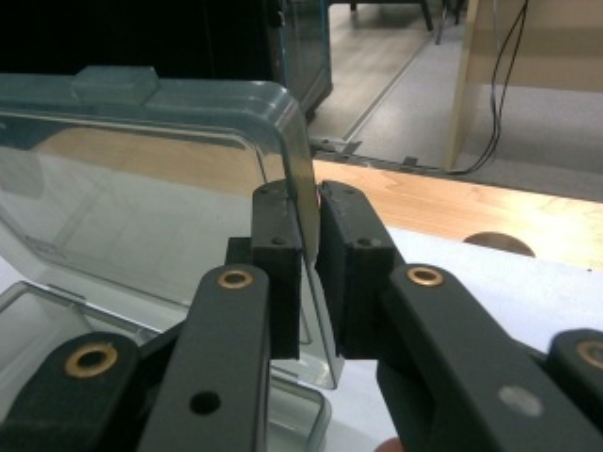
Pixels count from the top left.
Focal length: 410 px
### In three-dimensional space, how far apart are pixel column 162, row 66 and pixel column 19, row 307?
(A) 3257 mm (B) 655 mm (C) 1118 mm (D) 1908 mm
(C) 1118 mm

### Can you tell how far pixel column 162, row 66 is from the camera?
(A) 611 mm (B) 315 mm (C) 1186 mm
(C) 1186 mm

### Camera distance of pixel column 579, row 187?
(A) 1417 mm (B) 975 mm (C) 671 mm
(A) 1417 mm

